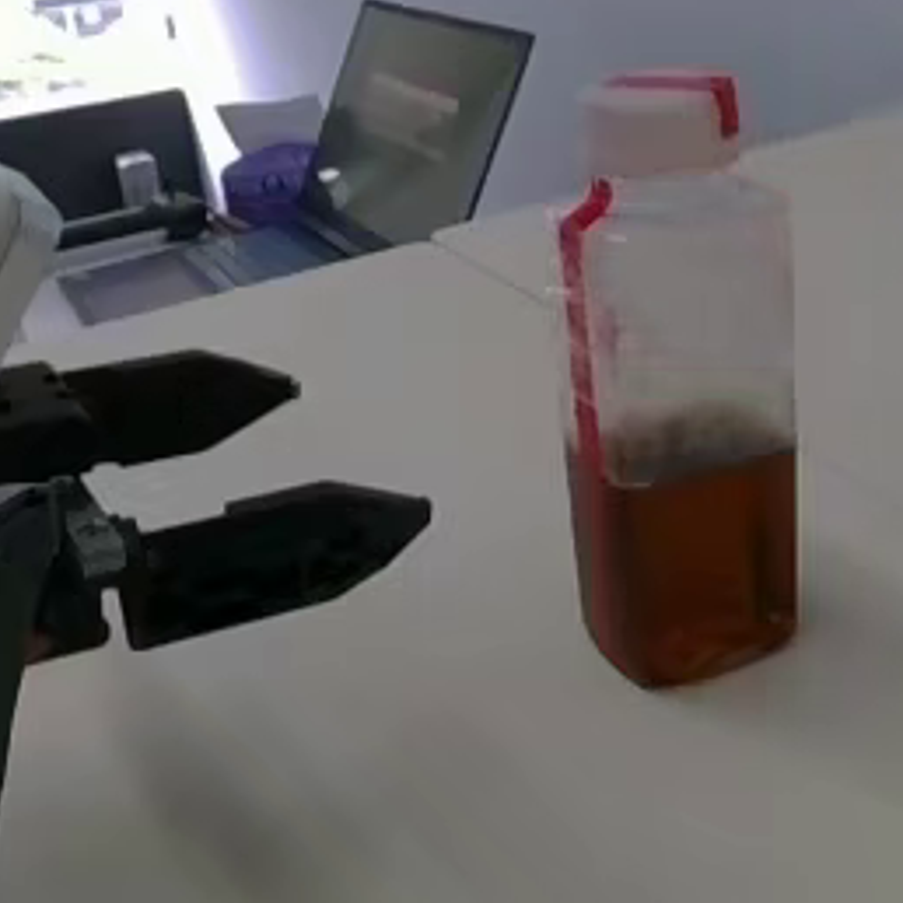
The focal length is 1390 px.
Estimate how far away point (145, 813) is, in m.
0.345
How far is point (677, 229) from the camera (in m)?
0.324
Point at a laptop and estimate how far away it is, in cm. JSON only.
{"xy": [439, 85], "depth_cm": 119.2}
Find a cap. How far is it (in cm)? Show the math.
Pixel: (649, 120)
Edge pixels: (586, 124), (736, 124)
Size in the image = 736 - 586 = 150 px
Actual size: about 3.6 cm
Depth = focal length * actual size / size in the image = 1390 * 3.6 / 150 = 33.4 cm
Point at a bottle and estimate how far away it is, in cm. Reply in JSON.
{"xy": [677, 243], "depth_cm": 32.4}
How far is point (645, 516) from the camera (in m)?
0.349
